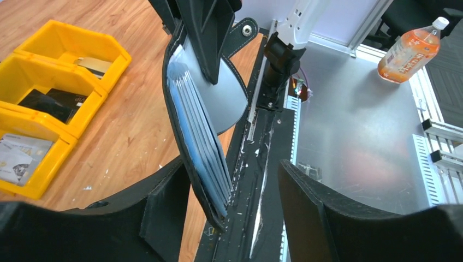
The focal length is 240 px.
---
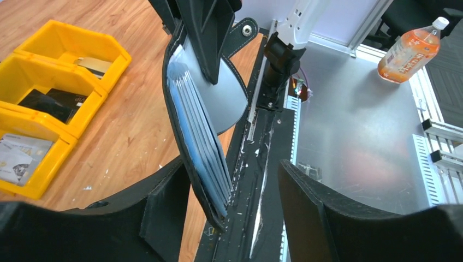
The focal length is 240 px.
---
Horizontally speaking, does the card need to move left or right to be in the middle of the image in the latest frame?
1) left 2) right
2
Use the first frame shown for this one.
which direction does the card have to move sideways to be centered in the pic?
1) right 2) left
1
